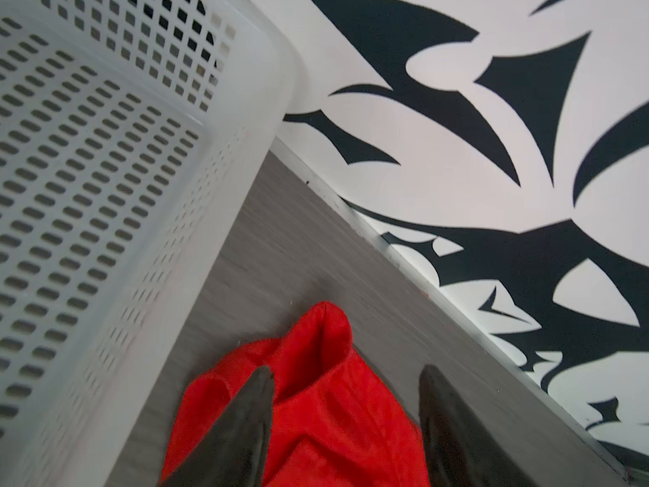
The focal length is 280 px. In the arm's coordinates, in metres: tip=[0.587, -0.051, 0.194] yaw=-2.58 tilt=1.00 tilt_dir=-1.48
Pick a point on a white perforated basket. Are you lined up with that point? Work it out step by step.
White perforated basket: pixel (58, 199)
Where the gripper would land if it went straight down: (219, 365)
Error right in the image ≈ -0.117 m
Error up in the image ≈ 0.098 m
Image right, in the arm's axes = (cos(yaw), sin(yaw)) = (cos(-2.58), sin(-2.58)) = (-0.846, -0.533)
Image up, in the arm's axes = (-sin(yaw), cos(yaw)) = (0.533, -0.846)
Move = error right · image right + error up · image up = -0.117 · (-0.846, -0.533) + 0.098 · (0.533, -0.846) = (0.151, -0.021) m
Target = tip + move = (0.587, -0.051) + (0.151, -0.021) = (0.738, -0.072) m
Length of the move = √(0.151² + (-0.021)²) = 0.152 m
Lined up (within 0.02 m)? 0.152 ≥ 0.02, so no
